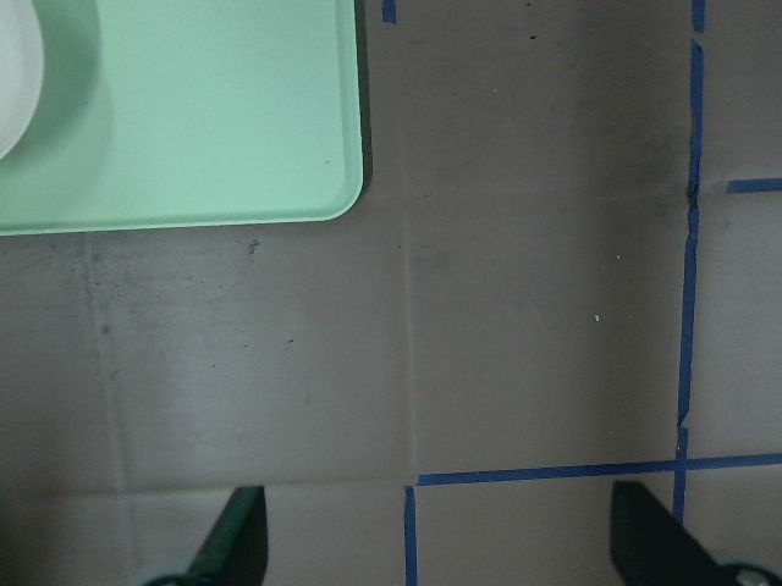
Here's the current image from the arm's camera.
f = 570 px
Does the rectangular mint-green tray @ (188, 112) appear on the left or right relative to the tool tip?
The rectangular mint-green tray @ (188, 112) lies to the gripper's left.
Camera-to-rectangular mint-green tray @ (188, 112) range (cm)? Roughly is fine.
In this image, the depth of the rectangular mint-green tray @ (188, 112) is roughly 43 cm.
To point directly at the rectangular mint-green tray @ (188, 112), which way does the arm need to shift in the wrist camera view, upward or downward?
Per the wrist feed, pointing the jaws at the rectangular mint-green tray @ (188, 112) needs a move up.
